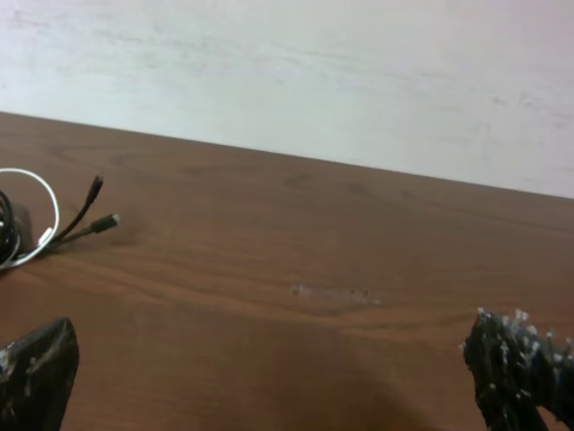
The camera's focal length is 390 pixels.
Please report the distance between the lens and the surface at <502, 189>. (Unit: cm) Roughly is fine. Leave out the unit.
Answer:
62
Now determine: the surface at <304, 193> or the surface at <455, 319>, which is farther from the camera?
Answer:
surface at <304, 193>
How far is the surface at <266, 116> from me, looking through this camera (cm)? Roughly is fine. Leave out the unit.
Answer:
58
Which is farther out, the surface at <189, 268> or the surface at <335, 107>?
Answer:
surface at <335, 107>
